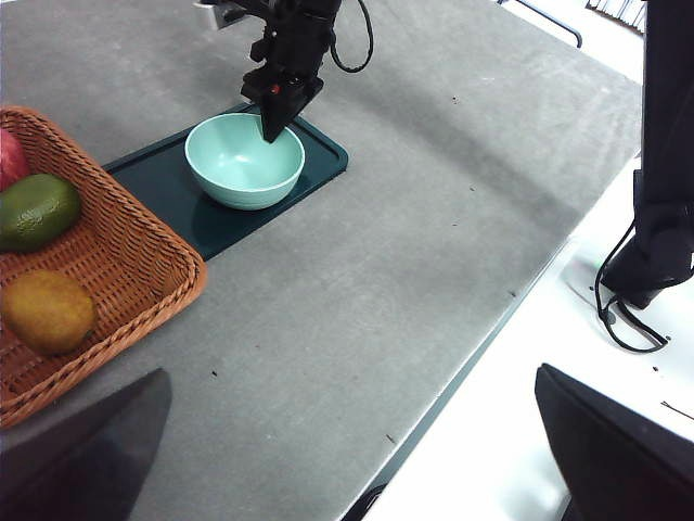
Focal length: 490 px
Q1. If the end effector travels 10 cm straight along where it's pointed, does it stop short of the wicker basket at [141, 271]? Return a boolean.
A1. true

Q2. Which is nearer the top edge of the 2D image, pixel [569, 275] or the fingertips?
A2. pixel [569, 275]

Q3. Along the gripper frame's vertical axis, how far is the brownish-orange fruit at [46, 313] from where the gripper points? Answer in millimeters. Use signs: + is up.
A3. -94

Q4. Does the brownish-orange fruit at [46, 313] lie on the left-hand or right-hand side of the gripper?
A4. left

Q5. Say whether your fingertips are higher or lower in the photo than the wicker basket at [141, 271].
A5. lower

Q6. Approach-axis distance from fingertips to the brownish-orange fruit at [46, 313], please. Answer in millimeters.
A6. 226

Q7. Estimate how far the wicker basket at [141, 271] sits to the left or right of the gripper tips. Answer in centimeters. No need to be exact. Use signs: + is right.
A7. -19

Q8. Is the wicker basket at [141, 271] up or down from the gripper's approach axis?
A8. down

